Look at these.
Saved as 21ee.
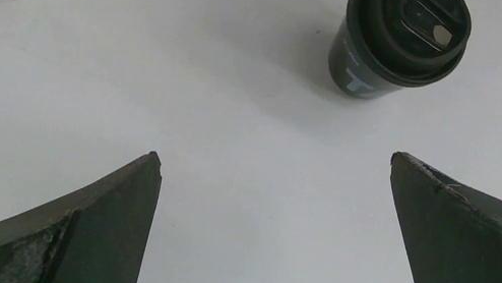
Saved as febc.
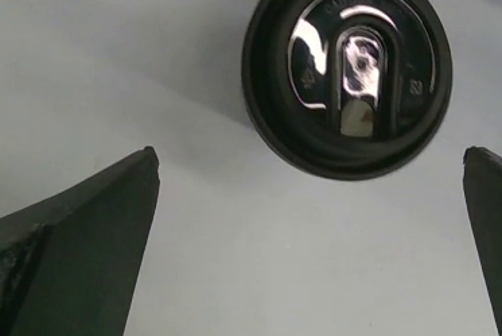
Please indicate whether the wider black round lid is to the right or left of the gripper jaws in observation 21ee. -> Right
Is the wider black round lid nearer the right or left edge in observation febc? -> Right
